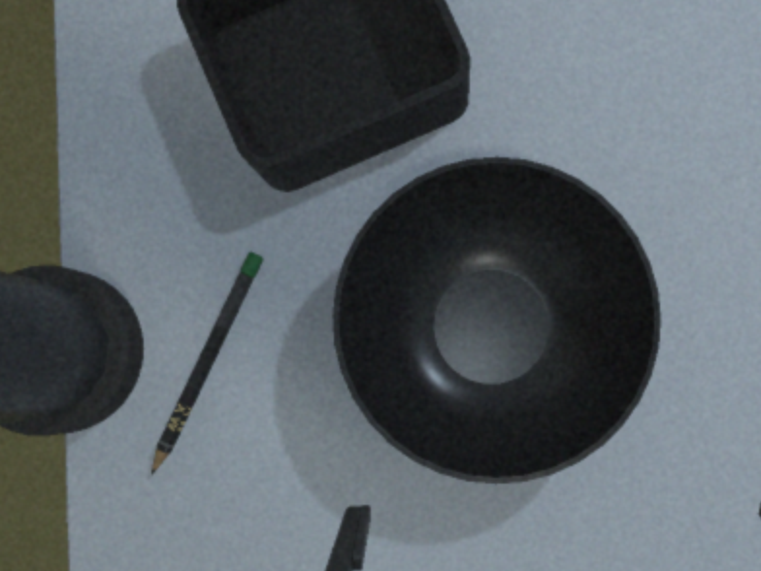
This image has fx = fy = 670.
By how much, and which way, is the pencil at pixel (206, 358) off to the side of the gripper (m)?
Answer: left: 0.159 m
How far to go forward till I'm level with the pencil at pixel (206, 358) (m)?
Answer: about 0.188 m
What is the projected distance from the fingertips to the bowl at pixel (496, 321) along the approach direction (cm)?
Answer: about 19.9 cm
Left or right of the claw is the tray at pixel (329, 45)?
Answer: left
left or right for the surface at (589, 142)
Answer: right
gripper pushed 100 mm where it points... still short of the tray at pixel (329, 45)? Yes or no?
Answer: yes
